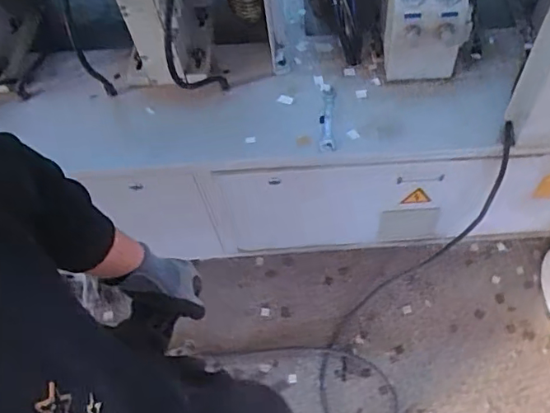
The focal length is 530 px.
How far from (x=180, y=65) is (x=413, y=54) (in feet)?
1.665

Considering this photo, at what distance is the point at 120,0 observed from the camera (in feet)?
3.584

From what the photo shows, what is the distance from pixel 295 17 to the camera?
1270mm

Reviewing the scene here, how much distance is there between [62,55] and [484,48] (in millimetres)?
971

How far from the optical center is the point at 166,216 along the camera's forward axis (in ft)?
4.366

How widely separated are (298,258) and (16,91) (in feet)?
2.780

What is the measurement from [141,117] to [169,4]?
29.3cm

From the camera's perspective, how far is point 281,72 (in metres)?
1.253

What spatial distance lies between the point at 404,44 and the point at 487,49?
274 mm

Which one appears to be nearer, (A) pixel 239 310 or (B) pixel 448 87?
(B) pixel 448 87

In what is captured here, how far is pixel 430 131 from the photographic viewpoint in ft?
3.648

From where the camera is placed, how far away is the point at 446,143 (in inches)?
43.15

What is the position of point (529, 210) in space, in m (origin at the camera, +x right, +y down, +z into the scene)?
(0.660, 0.012, 1.308)

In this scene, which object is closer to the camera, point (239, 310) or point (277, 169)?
point (277, 169)

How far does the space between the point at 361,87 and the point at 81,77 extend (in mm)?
625

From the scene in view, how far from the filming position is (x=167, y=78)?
1.217 metres

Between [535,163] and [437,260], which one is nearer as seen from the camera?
[535,163]

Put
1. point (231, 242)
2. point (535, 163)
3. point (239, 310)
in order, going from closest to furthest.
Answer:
point (535, 163), point (231, 242), point (239, 310)

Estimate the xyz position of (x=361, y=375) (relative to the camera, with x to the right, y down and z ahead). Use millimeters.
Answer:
(243, 463, 1467)

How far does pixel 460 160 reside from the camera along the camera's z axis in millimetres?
1114

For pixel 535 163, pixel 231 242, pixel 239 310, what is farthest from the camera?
pixel 239 310

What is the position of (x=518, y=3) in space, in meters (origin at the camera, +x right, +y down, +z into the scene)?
(0.606, -0.505, 1.233)

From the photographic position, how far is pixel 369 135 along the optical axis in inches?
44.28
